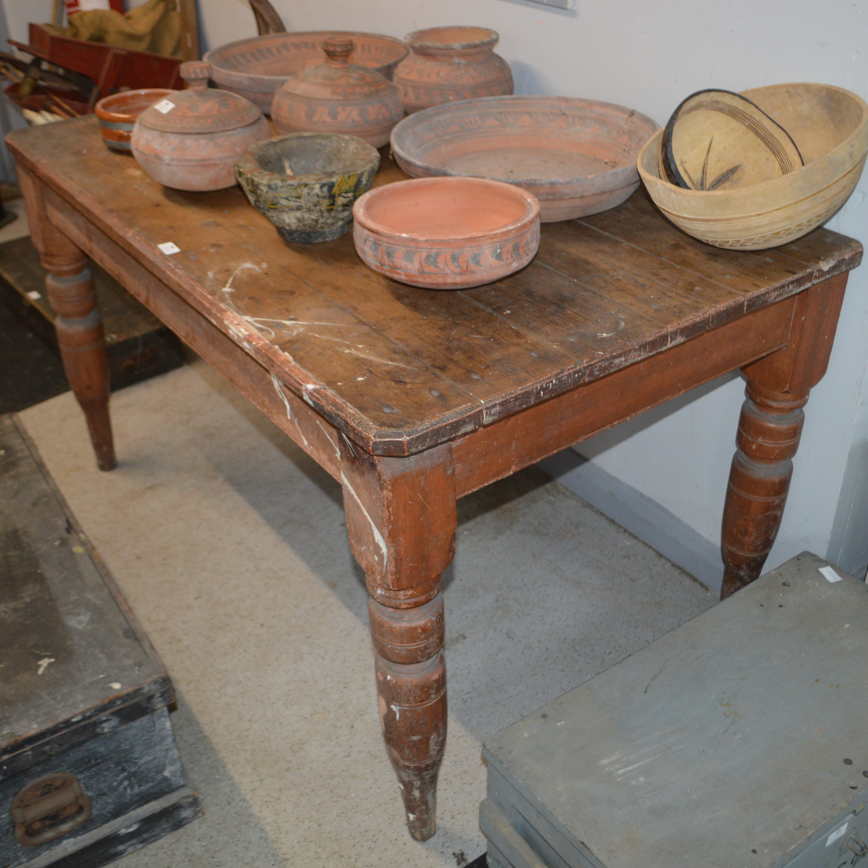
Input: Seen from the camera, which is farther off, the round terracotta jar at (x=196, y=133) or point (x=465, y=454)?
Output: The round terracotta jar at (x=196, y=133).
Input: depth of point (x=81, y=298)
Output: 298 cm.
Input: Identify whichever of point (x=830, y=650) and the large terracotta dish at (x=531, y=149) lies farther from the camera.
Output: The large terracotta dish at (x=531, y=149).
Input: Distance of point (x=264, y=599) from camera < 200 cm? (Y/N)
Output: N.
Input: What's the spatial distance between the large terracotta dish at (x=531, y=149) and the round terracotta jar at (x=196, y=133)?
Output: 64 cm.
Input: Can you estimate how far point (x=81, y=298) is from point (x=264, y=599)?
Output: 83 cm.
